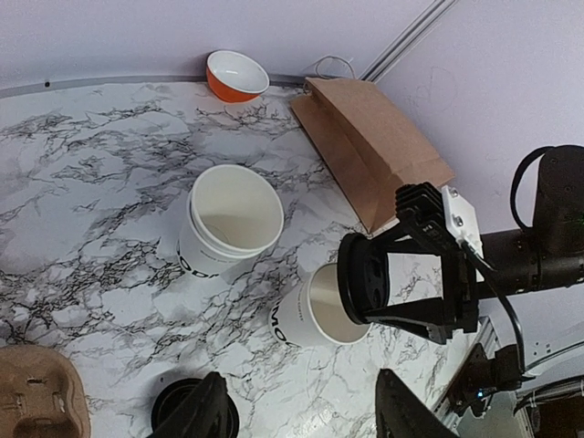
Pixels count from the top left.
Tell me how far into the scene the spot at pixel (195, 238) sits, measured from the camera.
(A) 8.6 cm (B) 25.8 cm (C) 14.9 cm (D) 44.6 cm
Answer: (B)
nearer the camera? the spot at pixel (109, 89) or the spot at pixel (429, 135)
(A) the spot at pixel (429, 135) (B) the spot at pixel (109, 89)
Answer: (B)
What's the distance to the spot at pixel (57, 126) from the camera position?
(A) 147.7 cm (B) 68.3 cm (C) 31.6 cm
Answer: (C)
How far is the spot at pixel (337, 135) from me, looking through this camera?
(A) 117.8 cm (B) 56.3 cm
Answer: (B)
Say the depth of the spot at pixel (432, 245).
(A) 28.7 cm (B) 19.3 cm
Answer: (B)
